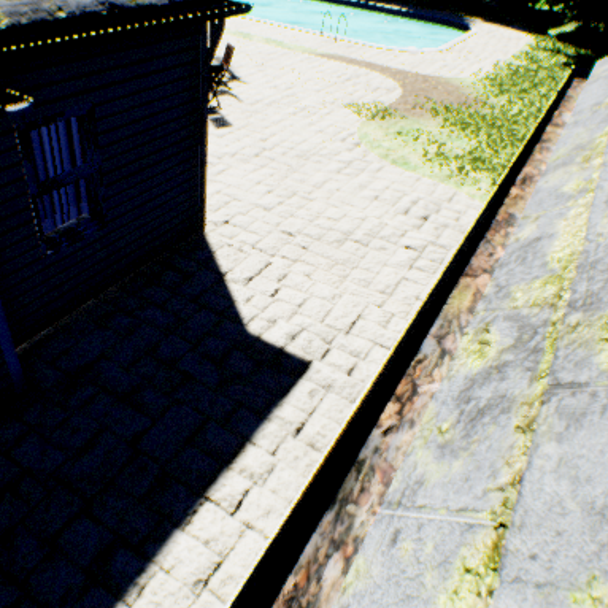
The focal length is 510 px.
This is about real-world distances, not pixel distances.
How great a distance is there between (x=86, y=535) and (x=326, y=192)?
7.75 metres

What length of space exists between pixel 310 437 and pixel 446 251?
491 cm

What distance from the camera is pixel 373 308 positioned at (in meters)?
7.57

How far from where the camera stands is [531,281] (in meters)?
1.89

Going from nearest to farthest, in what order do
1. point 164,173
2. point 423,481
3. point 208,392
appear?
point 423,481 → point 208,392 → point 164,173

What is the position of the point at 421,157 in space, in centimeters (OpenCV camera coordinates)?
(271, -345, 1246)

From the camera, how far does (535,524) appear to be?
1.00m

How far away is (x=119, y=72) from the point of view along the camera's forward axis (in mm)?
5720

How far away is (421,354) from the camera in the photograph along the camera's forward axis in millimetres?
1973

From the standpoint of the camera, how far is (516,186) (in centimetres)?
336

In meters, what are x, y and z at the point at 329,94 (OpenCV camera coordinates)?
(0.68, -6.28, 15.56)

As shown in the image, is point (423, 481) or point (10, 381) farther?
point (10, 381)

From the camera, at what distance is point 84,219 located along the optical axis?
21.5ft

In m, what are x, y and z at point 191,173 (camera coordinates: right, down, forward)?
(-1.77, -2.00, 7.74)

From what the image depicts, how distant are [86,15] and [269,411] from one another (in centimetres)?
447

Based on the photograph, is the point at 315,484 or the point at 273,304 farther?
the point at 273,304

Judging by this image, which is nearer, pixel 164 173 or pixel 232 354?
pixel 232 354

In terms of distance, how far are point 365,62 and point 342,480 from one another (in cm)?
2008

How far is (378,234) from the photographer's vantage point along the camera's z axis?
931 cm

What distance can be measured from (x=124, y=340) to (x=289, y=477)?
9.01 ft

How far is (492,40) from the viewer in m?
25.2

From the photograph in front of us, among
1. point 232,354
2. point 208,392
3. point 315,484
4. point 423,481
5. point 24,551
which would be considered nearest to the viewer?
point 423,481

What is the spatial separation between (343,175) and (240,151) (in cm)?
239
